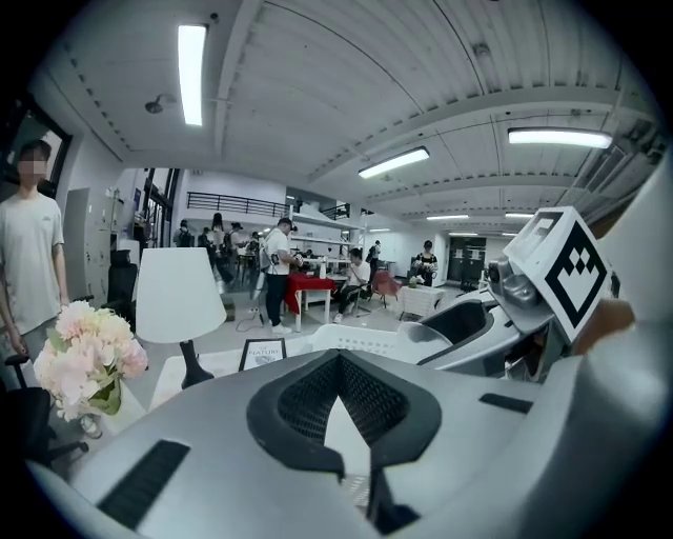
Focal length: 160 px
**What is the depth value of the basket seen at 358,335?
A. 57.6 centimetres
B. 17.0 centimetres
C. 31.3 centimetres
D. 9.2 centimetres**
C

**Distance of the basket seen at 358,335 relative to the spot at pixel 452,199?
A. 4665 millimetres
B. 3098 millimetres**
A

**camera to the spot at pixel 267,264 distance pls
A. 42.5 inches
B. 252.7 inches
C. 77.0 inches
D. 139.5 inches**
C

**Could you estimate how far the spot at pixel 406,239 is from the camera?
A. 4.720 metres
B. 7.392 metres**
A

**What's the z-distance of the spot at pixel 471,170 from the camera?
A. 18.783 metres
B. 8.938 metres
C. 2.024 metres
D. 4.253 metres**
C

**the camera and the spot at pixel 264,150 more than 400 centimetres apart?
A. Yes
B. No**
B

